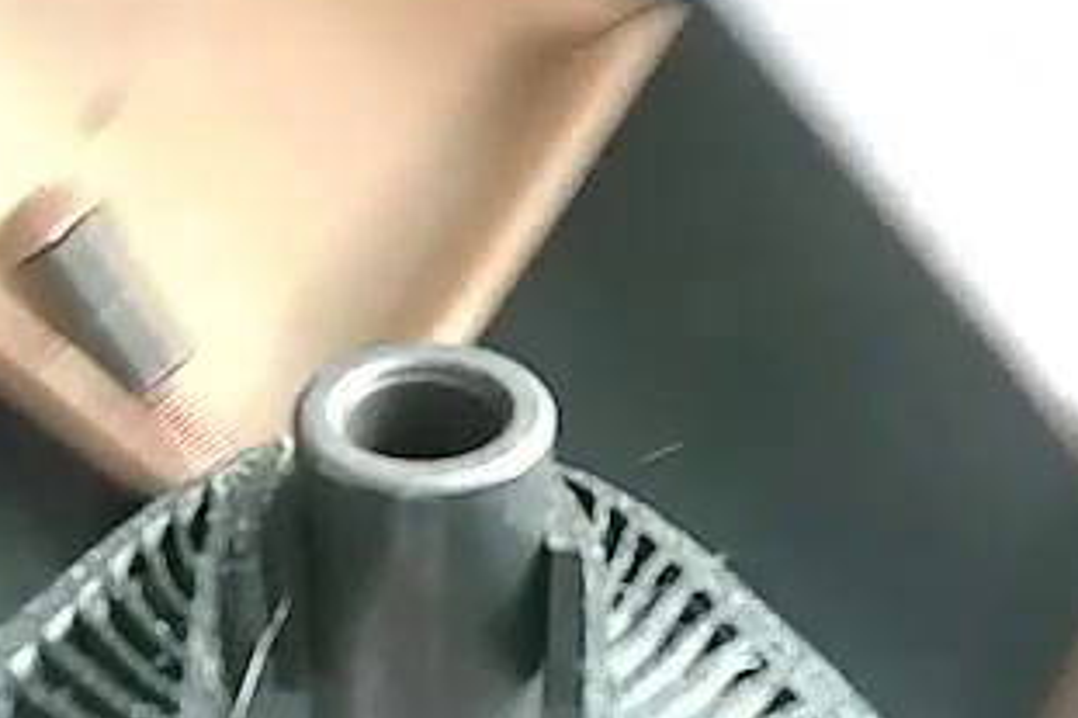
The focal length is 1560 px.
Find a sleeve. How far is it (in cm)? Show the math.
Location: (428, 650)
Edge pixels: (296, 596), (549, 596)
Apparent size = 549 − 296 = 253 px
Physical size ≈ 2.0 cm
Distance = focal length × physical size ÷ apparent size = 1560 × 2.0 ÷ 253 = 12.3 cm
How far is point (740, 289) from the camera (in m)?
0.415
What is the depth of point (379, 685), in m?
0.125
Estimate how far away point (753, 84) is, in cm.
43.5
